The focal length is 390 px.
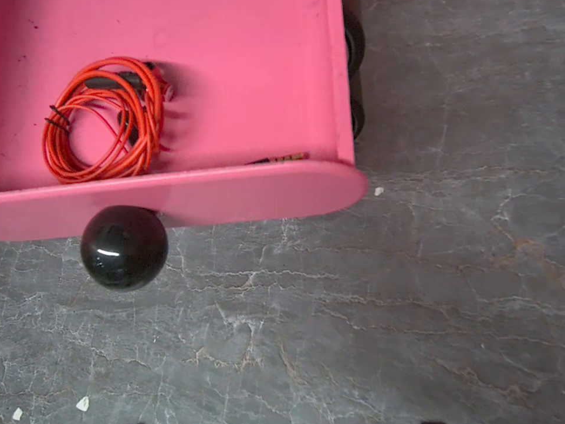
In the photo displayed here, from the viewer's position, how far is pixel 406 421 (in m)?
0.221

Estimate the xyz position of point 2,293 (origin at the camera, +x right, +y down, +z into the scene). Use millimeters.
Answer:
(-219, 60, 303)

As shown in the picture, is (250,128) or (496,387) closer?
(250,128)

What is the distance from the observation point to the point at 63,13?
207 mm

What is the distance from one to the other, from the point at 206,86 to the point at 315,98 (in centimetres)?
5.2

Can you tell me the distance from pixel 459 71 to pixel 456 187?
0.097 m

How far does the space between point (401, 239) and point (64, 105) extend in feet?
0.683

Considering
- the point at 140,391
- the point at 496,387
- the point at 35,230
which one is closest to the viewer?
the point at 35,230

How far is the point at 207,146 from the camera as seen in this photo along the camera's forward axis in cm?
17.3

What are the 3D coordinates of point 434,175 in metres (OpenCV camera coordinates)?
(0.107, -0.024, 0.282)

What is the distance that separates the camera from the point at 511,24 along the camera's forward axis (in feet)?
1.067

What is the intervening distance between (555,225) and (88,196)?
0.875 feet

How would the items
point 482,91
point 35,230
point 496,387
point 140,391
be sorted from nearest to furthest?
point 35,230 < point 496,387 < point 140,391 < point 482,91

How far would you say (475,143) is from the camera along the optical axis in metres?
0.287

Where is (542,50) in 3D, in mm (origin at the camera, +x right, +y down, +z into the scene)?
(199, -115, 310)

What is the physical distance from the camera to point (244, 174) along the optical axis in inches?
4.84

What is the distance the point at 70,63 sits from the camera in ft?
0.653

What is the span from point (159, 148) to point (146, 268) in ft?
0.184

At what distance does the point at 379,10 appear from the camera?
35.7 cm

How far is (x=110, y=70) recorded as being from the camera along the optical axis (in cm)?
18.3

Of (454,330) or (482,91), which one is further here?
(482,91)

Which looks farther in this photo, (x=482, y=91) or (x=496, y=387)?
(x=482, y=91)

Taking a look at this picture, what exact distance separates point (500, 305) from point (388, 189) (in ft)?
0.321
